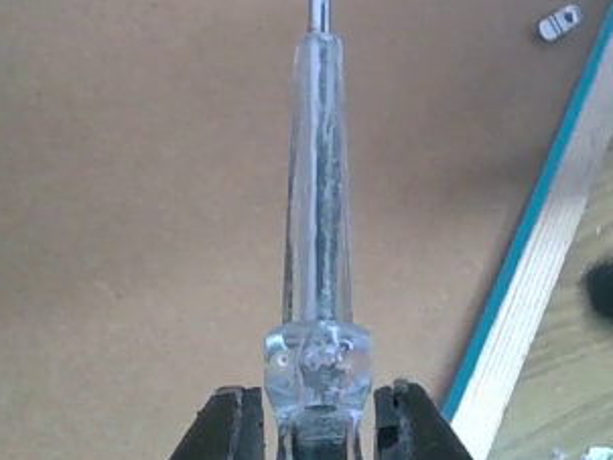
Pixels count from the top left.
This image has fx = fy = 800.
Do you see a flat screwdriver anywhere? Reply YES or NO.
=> YES
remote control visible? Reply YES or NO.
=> NO
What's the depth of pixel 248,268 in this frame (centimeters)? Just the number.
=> 23.8
